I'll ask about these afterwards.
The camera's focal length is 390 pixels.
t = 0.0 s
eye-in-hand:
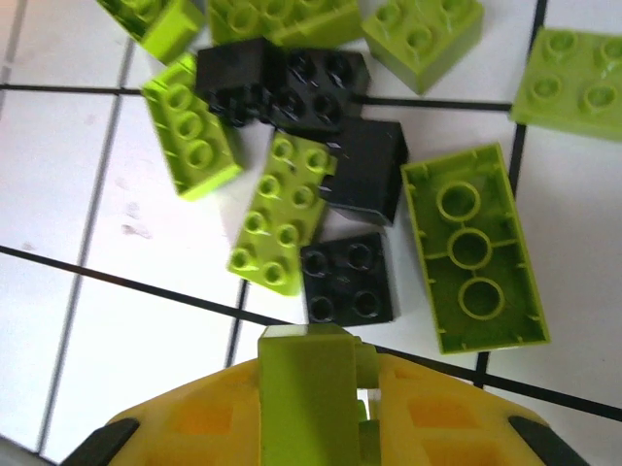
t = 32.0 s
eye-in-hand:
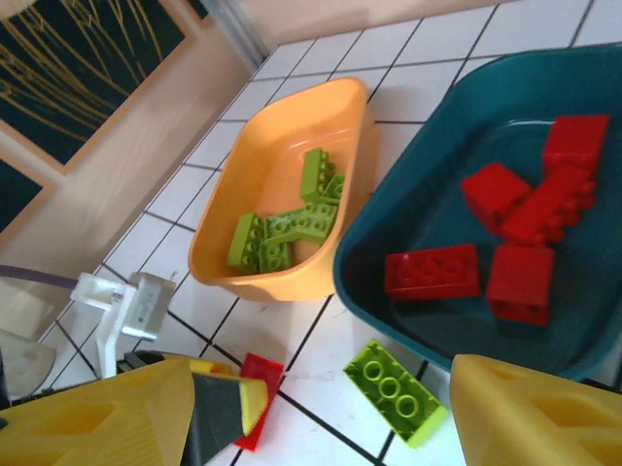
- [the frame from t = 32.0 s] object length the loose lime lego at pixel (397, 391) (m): 0.07
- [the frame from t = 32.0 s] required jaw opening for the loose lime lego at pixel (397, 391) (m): 0.03
